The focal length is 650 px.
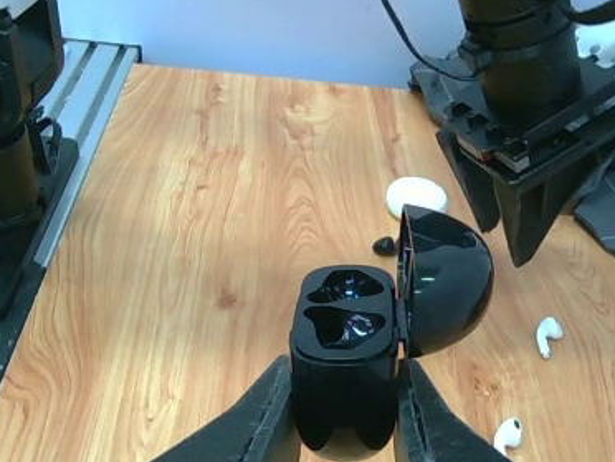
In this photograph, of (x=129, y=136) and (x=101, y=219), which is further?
(x=129, y=136)

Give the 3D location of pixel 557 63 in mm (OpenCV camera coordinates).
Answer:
(134, -89, 340)

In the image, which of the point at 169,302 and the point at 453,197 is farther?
the point at 453,197

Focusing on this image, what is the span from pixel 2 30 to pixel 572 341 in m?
0.39

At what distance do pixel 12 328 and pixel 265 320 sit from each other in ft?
0.48

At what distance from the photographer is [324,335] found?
0.401 feet

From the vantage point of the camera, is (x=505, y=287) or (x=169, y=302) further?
(x=505, y=287)

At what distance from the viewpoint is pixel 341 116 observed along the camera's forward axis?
2.111ft

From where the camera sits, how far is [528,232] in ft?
1.29

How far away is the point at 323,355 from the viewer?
11.1 cm

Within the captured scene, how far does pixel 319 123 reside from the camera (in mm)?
626

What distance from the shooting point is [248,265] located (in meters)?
0.45

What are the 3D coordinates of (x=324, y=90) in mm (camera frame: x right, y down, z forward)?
(19, -145, 684)

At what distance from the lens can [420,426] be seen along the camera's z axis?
98mm

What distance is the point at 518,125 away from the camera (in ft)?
1.17

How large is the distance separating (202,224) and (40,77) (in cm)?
14.2

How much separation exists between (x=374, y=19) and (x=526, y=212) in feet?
1.25

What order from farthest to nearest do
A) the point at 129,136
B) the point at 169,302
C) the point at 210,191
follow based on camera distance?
1. the point at 129,136
2. the point at 210,191
3. the point at 169,302

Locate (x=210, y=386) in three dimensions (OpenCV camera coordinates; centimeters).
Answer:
(-5.4, 8.8, 36.4)

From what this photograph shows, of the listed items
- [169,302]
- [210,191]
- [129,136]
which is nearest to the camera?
[169,302]

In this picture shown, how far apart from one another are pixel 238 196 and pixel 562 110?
0.26 m

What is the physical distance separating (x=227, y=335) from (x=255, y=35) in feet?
1.35

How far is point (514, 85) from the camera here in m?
0.35
